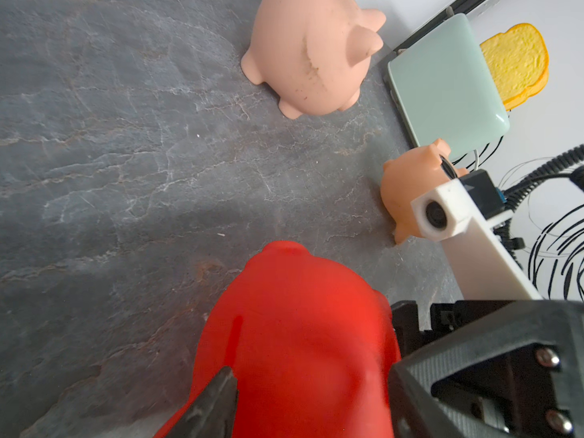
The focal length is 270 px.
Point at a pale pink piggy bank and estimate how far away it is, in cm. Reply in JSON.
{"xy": [315, 41], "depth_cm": 21.7}
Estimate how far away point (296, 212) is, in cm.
25.5
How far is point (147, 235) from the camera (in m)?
0.156
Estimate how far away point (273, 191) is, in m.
0.240
